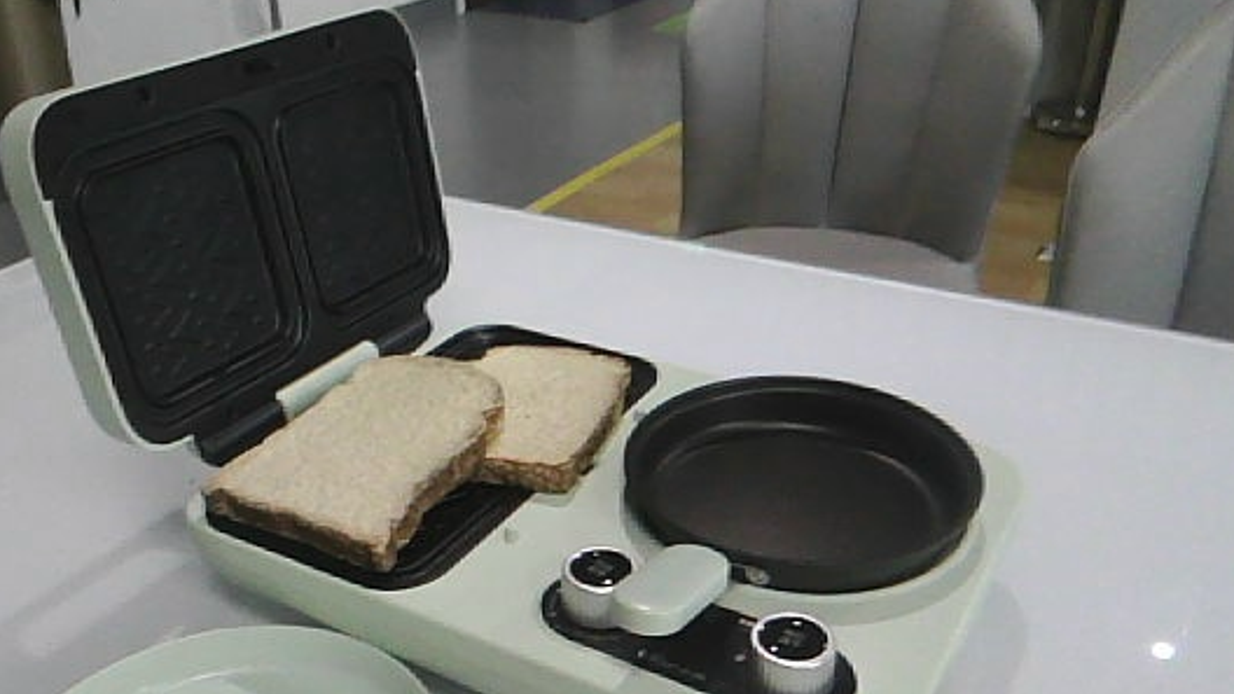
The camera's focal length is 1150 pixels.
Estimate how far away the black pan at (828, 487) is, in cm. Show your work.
Actual size ~ 15.9 cm
Edge pixels: (626, 469), (980, 499)
Size in the image = sqrt((980 - 626)**2 + (499 - 469)**2) = 355 px
Distance from the camera = focal length * actual size / size in the image = 1150 * 15.9 / 355 = 51.5 cm
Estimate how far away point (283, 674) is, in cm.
53.2
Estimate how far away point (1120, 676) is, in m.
0.529
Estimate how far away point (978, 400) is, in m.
0.747
